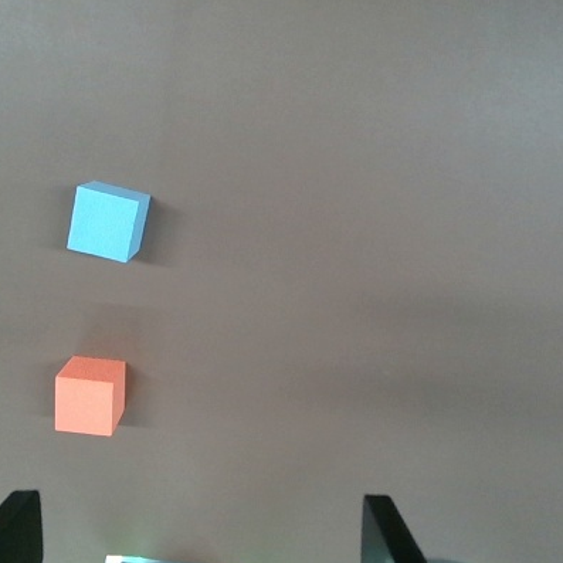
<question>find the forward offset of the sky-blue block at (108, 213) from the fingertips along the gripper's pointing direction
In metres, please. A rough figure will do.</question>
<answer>about 0.36 metres</answer>
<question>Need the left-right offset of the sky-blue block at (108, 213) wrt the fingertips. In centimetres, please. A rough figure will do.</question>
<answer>left by 11 centimetres</answer>
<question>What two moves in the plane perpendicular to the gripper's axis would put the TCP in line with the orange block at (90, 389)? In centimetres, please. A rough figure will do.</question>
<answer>left by 14 centimetres and down by 7 centimetres</answer>
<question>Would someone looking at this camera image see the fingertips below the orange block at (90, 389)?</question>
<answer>yes</answer>
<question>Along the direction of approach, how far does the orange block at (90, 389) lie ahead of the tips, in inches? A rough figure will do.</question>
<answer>about 16 inches</answer>
